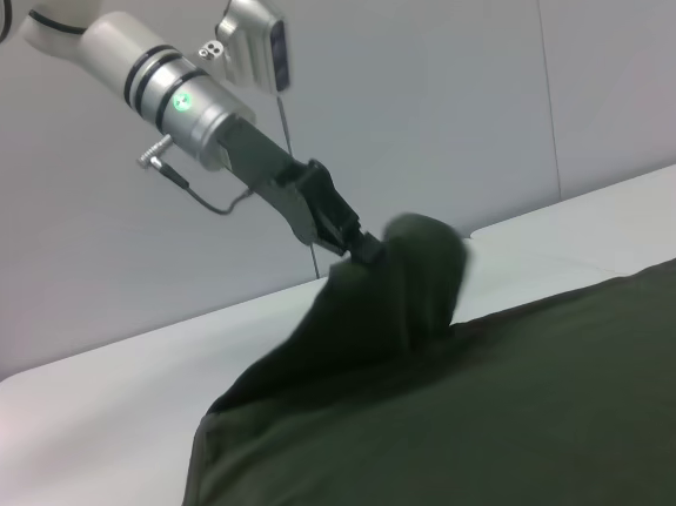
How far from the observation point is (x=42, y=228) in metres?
0.798

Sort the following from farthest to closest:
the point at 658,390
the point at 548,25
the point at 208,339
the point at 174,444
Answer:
the point at 548,25 > the point at 208,339 > the point at 174,444 > the point at 658,390

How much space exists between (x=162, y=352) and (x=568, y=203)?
1.947 ft

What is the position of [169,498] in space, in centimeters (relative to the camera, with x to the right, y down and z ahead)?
(-11.3, 16.5, 47.9)

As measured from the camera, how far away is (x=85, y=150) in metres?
0.798

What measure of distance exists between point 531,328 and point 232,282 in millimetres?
409

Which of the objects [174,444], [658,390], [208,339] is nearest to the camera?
[658,390]

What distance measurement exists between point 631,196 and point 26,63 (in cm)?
76.2

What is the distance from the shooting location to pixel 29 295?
807mm

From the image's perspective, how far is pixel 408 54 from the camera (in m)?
0.910

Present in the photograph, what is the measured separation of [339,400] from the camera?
0.542 metres

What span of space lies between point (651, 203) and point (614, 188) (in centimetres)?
12.4

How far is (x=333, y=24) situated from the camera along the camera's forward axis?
86.8 centimetres

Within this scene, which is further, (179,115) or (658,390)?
(179,115)

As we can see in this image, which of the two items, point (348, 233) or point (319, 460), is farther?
point (348, 233)

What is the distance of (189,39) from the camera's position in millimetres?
813

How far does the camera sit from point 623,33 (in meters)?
1.023

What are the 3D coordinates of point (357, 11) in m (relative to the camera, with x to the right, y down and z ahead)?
(0.024, -0.294, 0.876)

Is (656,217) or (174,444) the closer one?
(174,444)

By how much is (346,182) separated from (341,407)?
1.425ft

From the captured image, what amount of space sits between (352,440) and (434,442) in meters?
0.058

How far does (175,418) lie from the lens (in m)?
0.599

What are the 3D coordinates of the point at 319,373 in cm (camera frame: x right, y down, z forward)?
(-1.6, 10.0, 58.6)
